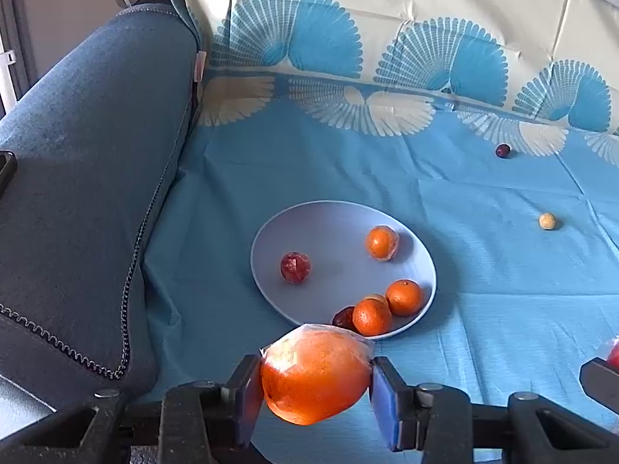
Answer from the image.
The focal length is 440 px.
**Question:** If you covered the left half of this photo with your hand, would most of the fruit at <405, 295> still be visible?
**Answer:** Yes.

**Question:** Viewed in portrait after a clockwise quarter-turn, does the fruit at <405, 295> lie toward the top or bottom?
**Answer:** Bottom.

